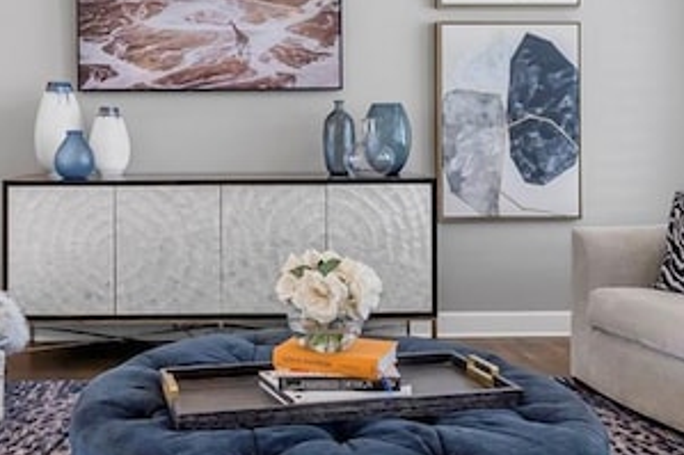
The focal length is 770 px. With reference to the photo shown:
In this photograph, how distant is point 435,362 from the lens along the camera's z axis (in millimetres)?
2064

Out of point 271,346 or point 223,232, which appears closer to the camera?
point 271,346

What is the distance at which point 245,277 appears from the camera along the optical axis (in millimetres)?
3395

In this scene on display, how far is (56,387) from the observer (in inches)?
119

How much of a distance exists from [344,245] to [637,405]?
1.24 m

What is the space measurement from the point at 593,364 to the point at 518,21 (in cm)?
174

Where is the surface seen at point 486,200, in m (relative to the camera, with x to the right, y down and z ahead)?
(0.70, -0.15, 4.04)

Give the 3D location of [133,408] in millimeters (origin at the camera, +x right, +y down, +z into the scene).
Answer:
(-460, 396, 1683)

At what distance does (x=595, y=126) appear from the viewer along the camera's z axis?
4140 millimetres

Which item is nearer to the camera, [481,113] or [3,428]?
[3,428]

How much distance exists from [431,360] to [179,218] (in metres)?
1.60

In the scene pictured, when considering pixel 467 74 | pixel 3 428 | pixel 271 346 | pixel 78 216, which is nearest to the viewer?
pixel 271 346

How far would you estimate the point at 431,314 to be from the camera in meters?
3.55

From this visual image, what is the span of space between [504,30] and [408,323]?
1533mm

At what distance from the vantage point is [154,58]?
12.0ft

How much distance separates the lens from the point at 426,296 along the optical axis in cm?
355

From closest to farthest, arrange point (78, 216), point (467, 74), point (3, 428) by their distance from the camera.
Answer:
point (3, 428)
point (78, 216)
point (467, 74)

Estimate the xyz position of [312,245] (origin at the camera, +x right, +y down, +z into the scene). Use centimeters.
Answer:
(-14, 7, 342)

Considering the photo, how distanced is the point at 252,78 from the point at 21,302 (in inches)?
60.1

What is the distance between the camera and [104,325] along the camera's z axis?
3.67 meters

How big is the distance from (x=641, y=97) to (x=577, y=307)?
56.7 inches

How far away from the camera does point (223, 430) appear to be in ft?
5.19

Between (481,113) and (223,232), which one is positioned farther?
(481,113)
